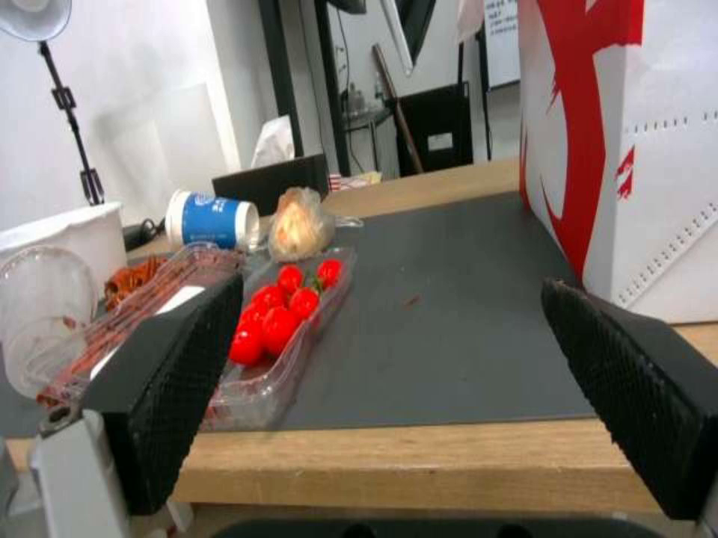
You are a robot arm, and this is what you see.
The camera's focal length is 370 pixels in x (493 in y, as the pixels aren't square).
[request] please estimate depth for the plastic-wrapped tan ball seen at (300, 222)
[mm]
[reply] 483 mm
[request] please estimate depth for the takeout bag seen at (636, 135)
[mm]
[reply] 204 mm
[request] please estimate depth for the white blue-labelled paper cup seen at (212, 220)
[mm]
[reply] 543 mm
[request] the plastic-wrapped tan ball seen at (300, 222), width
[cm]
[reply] 8.9 cm
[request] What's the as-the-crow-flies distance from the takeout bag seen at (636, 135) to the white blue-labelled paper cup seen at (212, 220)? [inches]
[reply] 20.0 in
